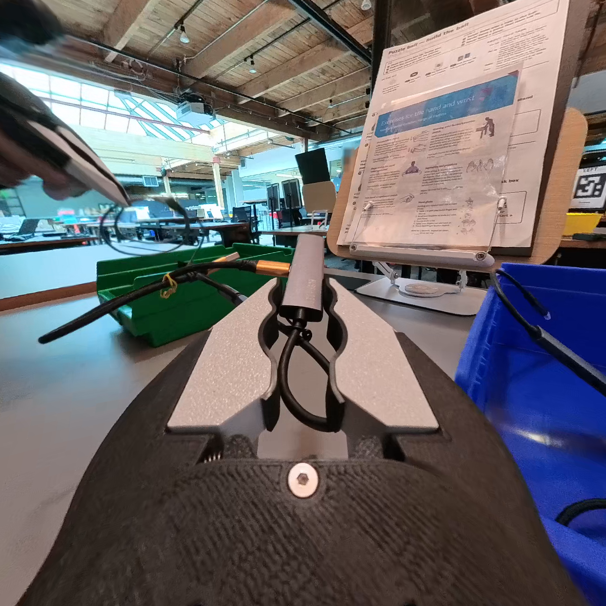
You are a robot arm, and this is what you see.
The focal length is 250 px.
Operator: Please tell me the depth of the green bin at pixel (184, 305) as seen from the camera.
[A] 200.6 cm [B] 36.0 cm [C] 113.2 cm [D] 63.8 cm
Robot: B
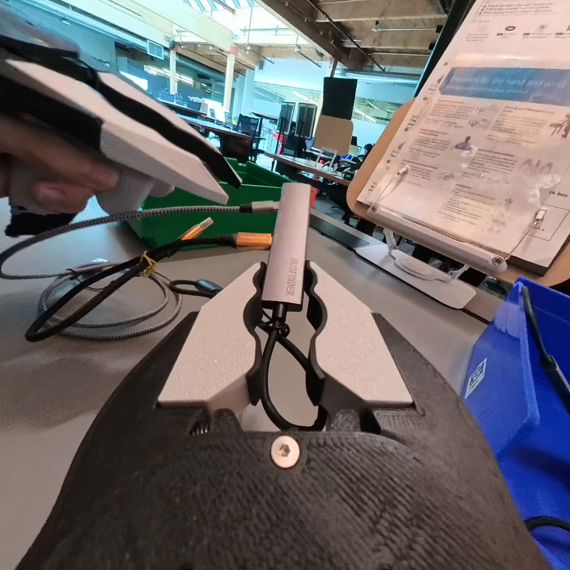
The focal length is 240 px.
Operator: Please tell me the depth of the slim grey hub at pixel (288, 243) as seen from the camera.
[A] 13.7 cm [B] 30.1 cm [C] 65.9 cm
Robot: A
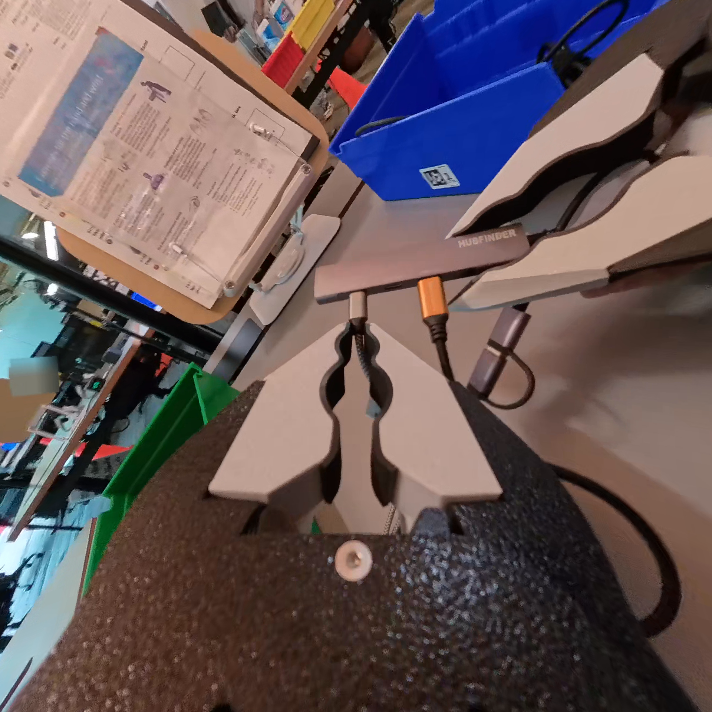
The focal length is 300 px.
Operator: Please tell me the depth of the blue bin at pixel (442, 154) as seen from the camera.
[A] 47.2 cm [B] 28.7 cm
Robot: B
